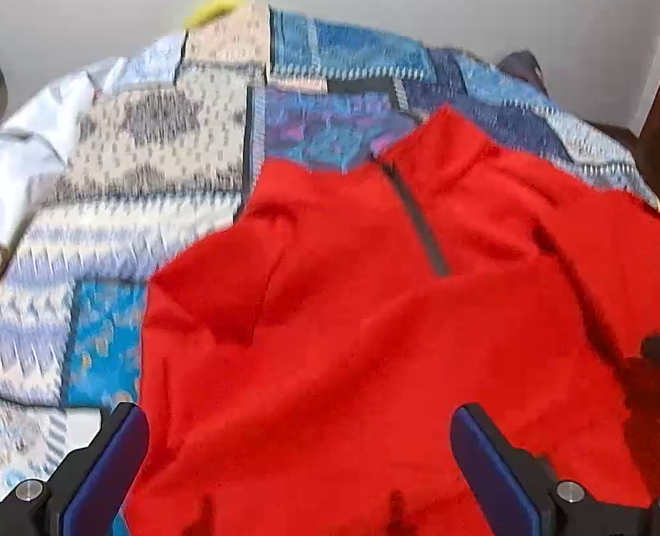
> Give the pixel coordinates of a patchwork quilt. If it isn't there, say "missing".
(167, 173)
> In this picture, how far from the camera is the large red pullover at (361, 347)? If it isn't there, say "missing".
25.6 centimeters
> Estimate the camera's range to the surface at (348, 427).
22.4 centimeters
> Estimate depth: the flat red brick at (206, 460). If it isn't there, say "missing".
missing
